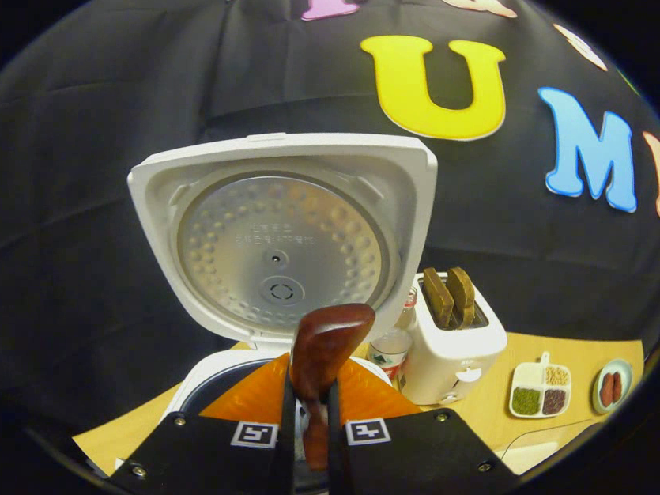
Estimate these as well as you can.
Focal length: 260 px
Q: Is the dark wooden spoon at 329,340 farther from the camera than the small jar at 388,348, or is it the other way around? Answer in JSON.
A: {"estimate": "small jar"}
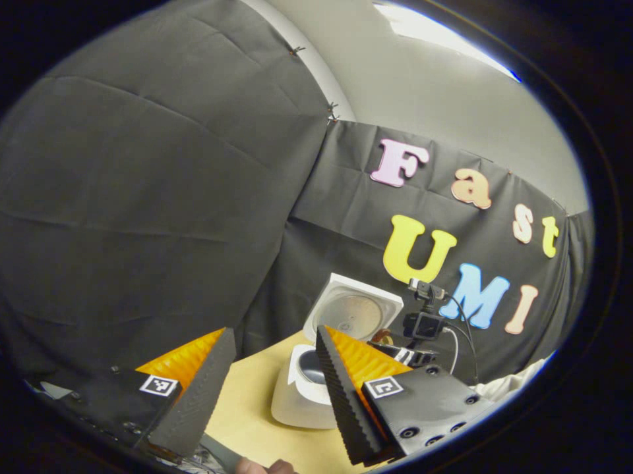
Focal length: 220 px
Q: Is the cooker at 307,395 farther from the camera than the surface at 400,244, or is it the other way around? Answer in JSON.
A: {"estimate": "surface at 400,244"}
